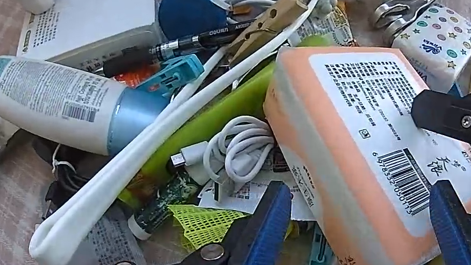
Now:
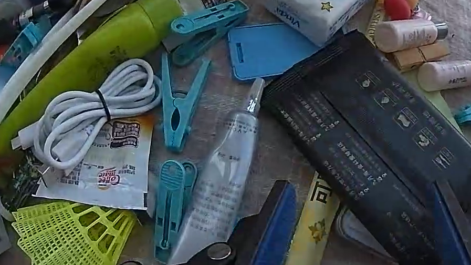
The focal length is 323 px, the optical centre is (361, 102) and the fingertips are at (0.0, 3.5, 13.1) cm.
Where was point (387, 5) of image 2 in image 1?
out of view
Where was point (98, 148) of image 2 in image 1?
[264, 170]
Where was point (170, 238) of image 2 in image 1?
[327, 253]
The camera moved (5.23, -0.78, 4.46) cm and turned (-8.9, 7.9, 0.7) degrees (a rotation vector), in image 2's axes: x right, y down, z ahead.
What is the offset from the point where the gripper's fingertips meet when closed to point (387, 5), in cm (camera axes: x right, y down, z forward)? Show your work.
Match in image 1: out of view, so can't triangulate
Depth by eye ≈ 21.8 cm
Right of the camera ≈ 1.8 cm
Down from the camera ≈ -6.7 cm
Offset = (right, down, depth) - fingertips = (1.8, -6.7, 21.8) - (0.0, 3.5, 13.1) = (1.8, -10.2, 8.7) cm
Between the fingers? no
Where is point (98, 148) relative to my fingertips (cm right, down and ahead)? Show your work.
Match in image 1: (264, 170)
Lens distortion: too large to triangulate
Depth by eye ≈ 11.7 cm
Right of the camera ≈ -12.8 cm
Down from the camera ≈ 2.2 cm
Offset = (right, down, depth) - fingertips = (-12.8, 2.2, 11.7) - (0.0, 3.5, 13.1) = (-12.8, -1.3, -1.4) cm
Between the fingers? no
